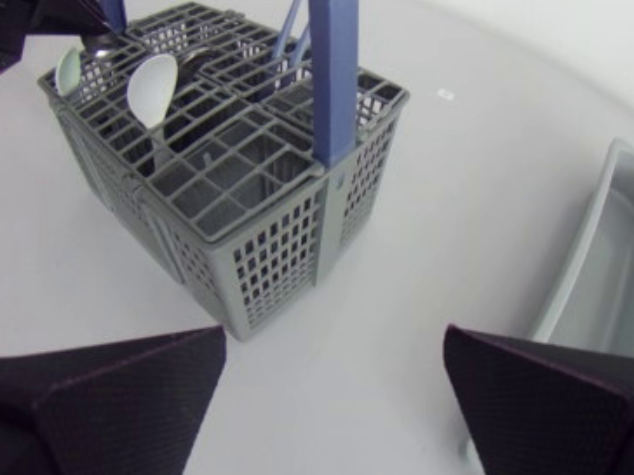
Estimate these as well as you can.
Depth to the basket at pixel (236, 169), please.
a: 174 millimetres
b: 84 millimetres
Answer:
a: 174 millimetres
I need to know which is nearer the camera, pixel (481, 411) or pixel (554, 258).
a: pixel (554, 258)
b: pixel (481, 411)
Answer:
b: pixel (481, 411)
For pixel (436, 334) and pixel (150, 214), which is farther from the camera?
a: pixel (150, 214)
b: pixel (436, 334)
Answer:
b: pixel (436, 334)
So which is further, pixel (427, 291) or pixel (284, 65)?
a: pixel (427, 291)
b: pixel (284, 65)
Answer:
a: pixel (427, 291)
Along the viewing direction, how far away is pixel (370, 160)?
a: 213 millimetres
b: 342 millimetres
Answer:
a: 213 millimetres
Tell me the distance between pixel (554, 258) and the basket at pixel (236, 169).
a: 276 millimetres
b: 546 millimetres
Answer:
a: 276 millimetres
